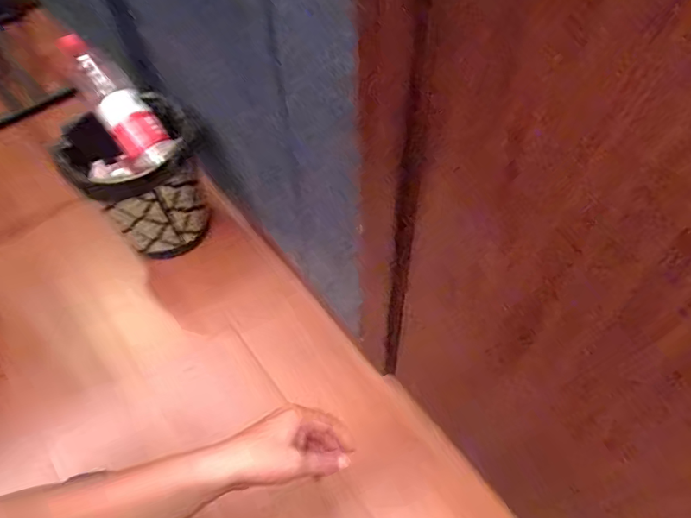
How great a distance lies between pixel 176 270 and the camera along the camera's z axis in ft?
3.813

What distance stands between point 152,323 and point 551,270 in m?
0.889

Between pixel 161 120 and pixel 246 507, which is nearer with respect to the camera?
pixel 246 507

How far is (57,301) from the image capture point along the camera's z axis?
1187mm

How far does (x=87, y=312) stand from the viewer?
3.901ft

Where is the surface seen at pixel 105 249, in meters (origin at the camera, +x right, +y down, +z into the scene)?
(-0.524, -0.020, 1.109)

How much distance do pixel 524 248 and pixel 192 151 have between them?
655 millimetres

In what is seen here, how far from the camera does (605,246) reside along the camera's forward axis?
730 millimetres

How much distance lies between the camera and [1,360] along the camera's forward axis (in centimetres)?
119.4

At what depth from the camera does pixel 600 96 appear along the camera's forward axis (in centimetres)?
56.4

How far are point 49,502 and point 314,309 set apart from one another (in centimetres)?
78.0

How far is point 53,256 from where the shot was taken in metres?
1.156

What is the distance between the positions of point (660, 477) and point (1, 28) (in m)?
1.872

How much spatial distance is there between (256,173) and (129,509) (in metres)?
0.710

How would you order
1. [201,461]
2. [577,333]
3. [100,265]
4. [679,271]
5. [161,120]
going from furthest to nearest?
[100,265] → [161,120] → [577,333] → [679,271] → [201,461]

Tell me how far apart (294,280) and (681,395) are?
0.770 meters

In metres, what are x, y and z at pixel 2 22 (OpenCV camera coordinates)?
(-0.945, -0.653, 1.395)

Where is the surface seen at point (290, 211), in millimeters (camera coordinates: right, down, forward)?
(-120, -105, 1106)

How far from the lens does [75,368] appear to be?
1.215 metres

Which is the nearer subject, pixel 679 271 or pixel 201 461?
pixel 201 461

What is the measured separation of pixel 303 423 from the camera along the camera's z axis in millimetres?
527

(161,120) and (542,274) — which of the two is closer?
(542,274)

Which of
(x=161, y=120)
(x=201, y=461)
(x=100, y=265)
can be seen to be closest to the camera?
(x=201, y=461)
